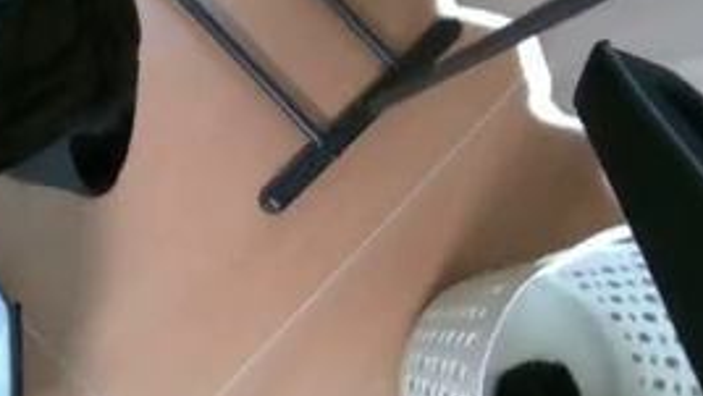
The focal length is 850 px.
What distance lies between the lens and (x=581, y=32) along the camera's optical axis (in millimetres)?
1229

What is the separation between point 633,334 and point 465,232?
259 mm

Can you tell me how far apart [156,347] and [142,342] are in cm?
2.0

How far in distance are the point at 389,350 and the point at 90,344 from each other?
42.5cm

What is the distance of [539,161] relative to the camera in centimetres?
136.9

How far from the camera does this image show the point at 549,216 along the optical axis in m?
1.370

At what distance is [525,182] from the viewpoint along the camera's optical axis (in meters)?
1.360

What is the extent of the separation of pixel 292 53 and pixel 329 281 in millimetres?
337

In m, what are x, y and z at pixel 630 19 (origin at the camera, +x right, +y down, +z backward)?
(0.345, -0.227, -1.125)

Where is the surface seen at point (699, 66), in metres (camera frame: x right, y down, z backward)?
(0.396, -0.155, -1.055)

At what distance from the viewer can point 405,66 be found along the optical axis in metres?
1.282

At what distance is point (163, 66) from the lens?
3.947 feet

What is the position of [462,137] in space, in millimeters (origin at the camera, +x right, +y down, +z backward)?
(164, -94, -1334)

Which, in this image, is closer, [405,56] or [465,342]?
[465,342]

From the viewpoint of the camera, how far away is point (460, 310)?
112.1cm

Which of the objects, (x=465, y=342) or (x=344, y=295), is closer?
(x=465, y=342)

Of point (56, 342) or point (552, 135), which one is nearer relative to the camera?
point (56, 342)

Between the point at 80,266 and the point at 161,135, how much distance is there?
8.51 inches

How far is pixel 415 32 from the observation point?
1.319 metres

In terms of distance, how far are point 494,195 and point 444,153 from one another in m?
0.099

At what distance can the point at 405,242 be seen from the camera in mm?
1297
